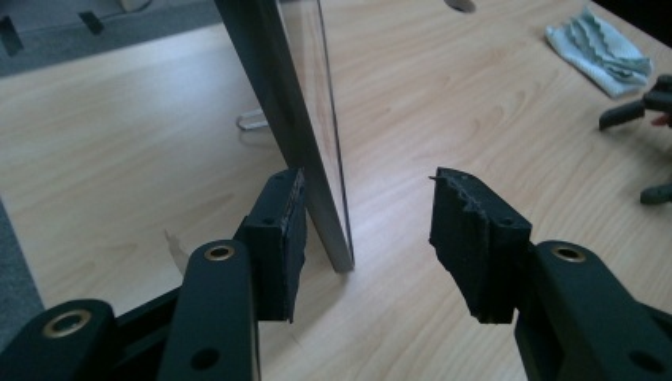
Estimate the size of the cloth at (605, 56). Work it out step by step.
Actual size: about 12.2 cm
Edge pixels: (564, 23), (642, 86)
Size in the image = sqrt((642 - 564)^2 + (86 - 23)^2) = 100 px
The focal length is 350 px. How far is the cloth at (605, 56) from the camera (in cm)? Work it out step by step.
Depth = focal length * actual size / size in the image = 350 * 12.2 / 100 = 42.7 cm
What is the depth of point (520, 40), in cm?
46.0
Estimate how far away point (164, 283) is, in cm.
21.7
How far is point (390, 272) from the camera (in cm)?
24.8
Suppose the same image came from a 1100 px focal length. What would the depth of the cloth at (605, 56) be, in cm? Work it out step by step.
Depth = focal length * actual size / size in the image = 1100 * 12.2 / 100 = 134.2 cm
